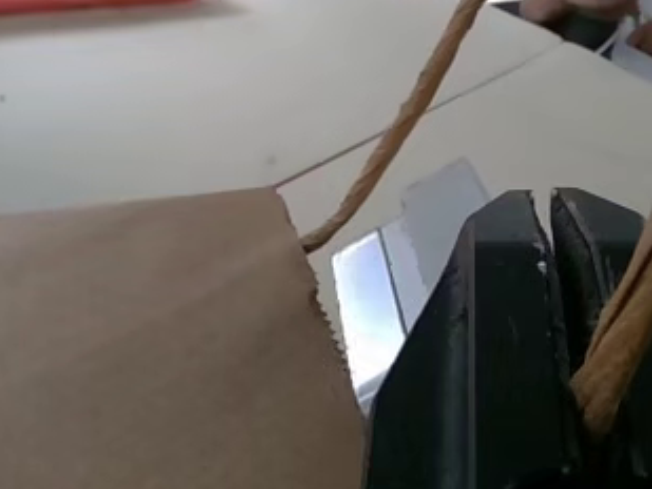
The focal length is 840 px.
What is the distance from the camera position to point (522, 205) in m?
0.088

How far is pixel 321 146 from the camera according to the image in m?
0.456

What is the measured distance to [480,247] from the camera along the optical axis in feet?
0.249

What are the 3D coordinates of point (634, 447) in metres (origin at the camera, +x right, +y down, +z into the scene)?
(0.021, 0.014, 0.057)

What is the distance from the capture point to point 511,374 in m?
0.060

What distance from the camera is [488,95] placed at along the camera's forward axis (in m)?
0.562

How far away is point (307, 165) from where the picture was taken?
1.431ft

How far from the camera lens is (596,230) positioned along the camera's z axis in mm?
75

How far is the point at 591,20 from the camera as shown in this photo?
0.980m

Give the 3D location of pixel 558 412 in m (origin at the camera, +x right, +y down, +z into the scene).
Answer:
(0.016, 0.012, 0.058)

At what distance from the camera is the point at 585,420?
6.0 centimetres
